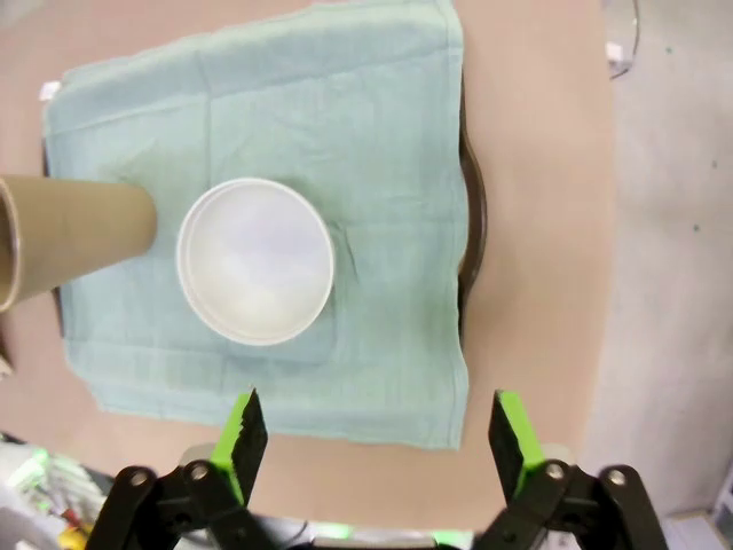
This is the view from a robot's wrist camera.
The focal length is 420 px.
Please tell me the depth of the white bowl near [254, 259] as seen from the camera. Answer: 12.3 in
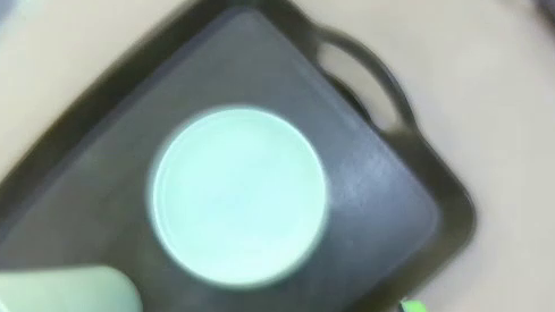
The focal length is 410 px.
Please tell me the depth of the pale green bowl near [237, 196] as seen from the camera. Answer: 10.9 in
